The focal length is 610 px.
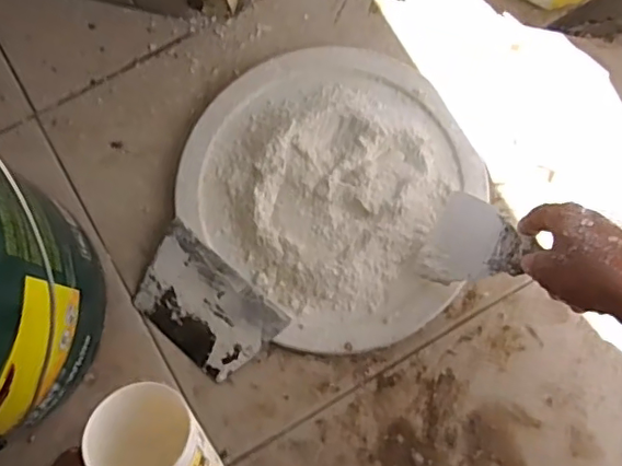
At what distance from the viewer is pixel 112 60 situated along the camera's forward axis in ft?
2.19

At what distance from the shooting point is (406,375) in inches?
23.19

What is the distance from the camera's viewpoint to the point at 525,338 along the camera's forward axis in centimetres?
59.4

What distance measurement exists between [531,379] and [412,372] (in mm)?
117

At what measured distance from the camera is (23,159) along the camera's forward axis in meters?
0.64

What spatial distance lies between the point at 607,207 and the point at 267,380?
1.269 ft

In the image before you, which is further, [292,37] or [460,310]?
[292,37]

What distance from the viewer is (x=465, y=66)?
0.65 m

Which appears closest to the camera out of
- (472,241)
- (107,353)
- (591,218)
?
(591,218)

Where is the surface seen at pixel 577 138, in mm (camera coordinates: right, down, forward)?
(278, -99, 625)

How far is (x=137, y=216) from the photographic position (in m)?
0.63

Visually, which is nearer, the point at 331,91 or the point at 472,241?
the point at 472,241

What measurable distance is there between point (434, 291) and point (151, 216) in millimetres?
293

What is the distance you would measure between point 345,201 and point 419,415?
216 mm

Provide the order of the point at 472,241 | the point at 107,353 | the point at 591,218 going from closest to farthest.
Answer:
the point at 591,218, the point at 472,241, the point at 107,353

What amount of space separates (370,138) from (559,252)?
23.9 centimetres

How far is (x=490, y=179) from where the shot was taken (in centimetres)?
61.2

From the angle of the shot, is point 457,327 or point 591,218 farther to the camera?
point 457,327

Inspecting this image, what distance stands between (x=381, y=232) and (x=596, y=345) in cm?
24.1

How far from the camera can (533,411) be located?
1.912 ft

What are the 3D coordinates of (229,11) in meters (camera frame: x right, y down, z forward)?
(-0.086, -0.236, 0.659)

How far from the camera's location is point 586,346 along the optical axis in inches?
23.17

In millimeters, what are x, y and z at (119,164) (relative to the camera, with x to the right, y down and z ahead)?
(-196, -70, 645)
